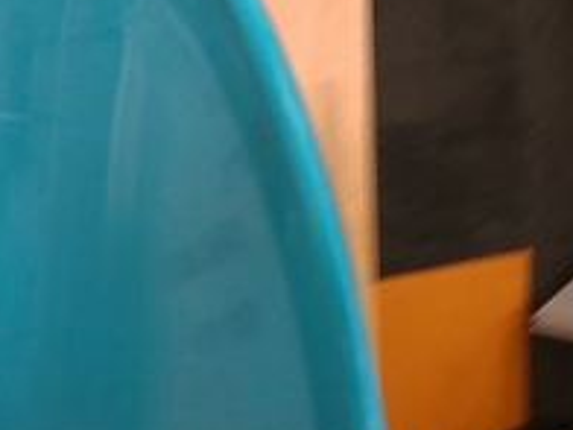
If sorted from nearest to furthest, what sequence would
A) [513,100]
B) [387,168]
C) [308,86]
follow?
[308,86] < [387,168] < [513,100]

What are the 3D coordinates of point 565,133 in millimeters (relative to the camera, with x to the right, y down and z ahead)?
(555, -162, 1777)

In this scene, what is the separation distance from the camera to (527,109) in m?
1.70

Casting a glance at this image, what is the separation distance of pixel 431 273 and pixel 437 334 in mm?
119

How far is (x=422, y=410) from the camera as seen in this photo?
161.4 cm

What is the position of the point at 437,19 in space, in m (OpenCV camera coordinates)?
(0.258, -0.334, 1.543)

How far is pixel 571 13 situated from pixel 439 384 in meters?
0.76

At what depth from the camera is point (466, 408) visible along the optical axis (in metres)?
1.68

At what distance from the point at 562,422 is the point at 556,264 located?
33.4 centimetres

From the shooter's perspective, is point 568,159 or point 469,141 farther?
point 568,159

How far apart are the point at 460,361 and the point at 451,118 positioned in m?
0.45

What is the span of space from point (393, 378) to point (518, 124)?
0.54 metres

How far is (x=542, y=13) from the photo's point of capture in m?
1.70

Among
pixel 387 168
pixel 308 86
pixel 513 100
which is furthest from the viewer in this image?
pixel 513 100

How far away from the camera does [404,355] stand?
5.172 ft

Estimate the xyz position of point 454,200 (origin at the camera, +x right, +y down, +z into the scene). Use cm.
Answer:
(30.4, -2.7, 161.1)

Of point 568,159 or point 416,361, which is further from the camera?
point 568,159

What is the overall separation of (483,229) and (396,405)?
367 mm

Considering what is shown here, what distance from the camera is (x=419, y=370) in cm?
159.9

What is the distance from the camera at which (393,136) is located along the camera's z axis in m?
1.51

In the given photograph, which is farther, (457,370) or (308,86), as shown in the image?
(457,370)

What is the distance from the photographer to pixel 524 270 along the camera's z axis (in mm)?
1742

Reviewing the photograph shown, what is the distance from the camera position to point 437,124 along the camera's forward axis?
5.146 ft
